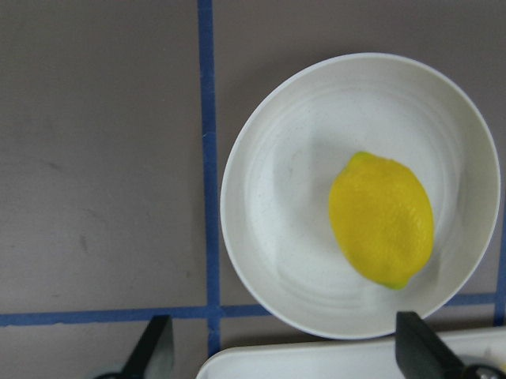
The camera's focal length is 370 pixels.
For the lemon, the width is 7.4 cm.
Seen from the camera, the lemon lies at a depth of 21.8 cm.
